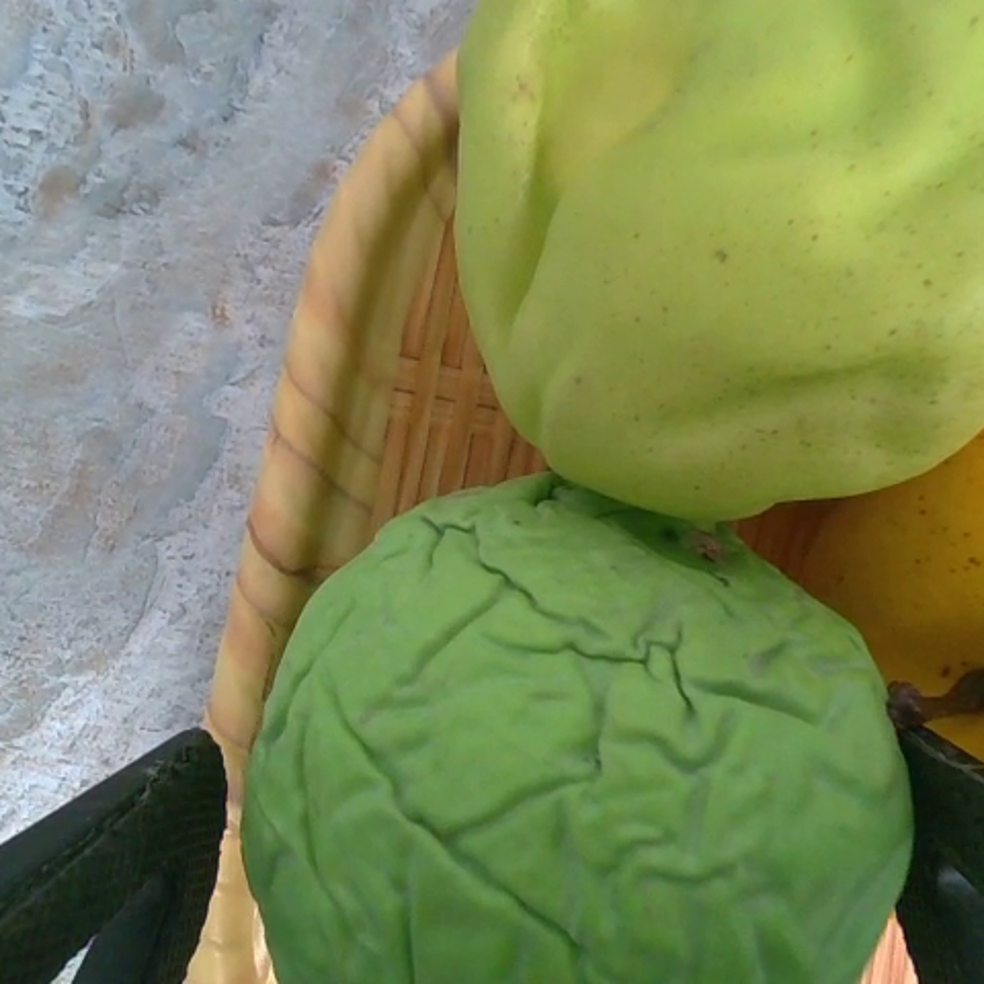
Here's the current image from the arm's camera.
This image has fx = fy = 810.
Question: Which of the wrinkled green fruit located at 575,759 or the smooth yellow-green fruit located at 810,226 does not have the other one to its right, from the camera's view?
Answer: the smooth yellow-green fruit

Question: If the smooth yellow-green fruit located at 810,226 and the wrinkled green fruit located at 575,759 exchange spots in this image, where does the wrinkled green fruit located at 575,759 sit relative to the smooth yellow-green fruit located at 810,226, right or left?
Answer: right

Question: In a top-to-bottom list of what's in the photo, would the smooth yellow-green fruit located at 810,226 be placed ahead of the wrinkled green fruit located at 575,759?
Answer: yes

